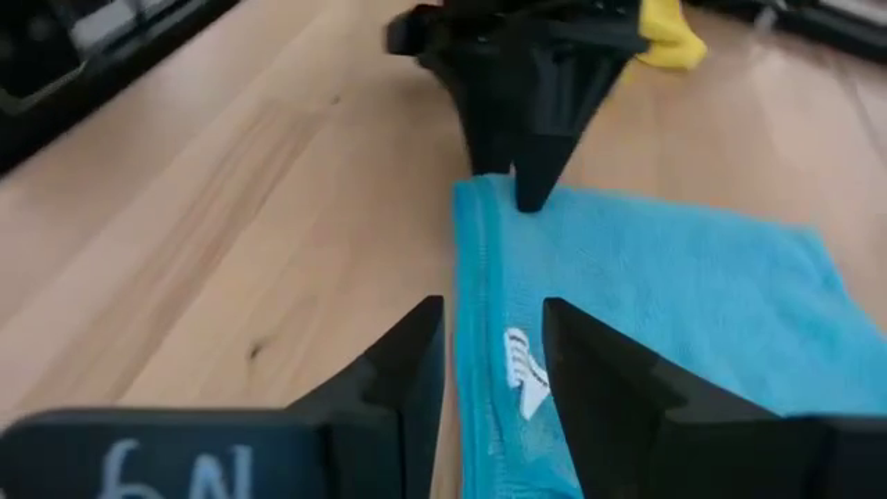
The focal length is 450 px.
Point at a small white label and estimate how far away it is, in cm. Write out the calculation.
Position in the image: (523, 366)
Edge pixels: (505, 331), (540, 407)
Apparent size = √((540 - 505)² + (407 - 331)²) = 84 px
Real size ≈ 3.0 cm
Depth = focal length · real size / apparent size = 450 · 3.0 / 84 = 16.1 cm
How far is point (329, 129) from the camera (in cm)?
23.3
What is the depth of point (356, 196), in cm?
21.1
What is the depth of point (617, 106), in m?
0.31
